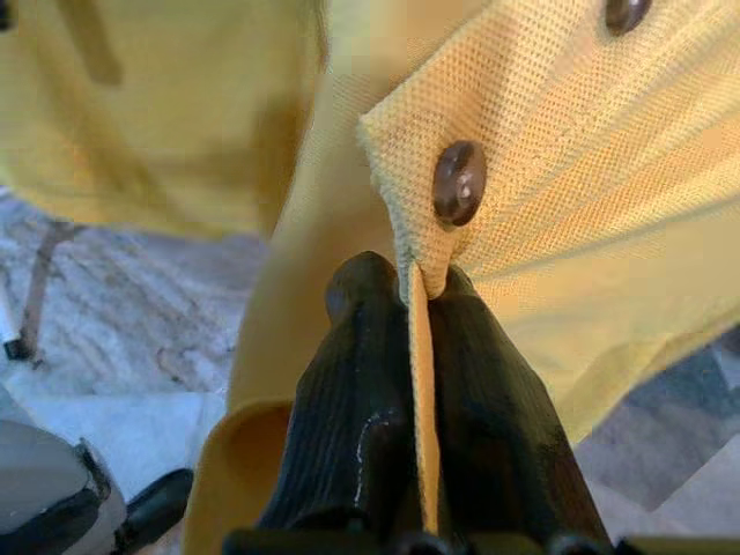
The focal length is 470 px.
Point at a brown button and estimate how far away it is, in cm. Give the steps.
Position in the image: (459, 184)
Endpoints: (456, 226), (462, 142)
Size in the image = sqrt((462 - 456)**2 + (226 - 142)**2) = 84 px
True size ~ 1.2 cm
Depth = focal length * true size / size in the image = 470 * 1.2 / 84 = 6.7 cm
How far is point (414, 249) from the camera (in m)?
0.07
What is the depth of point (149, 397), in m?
0.79
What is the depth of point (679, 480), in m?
0.86
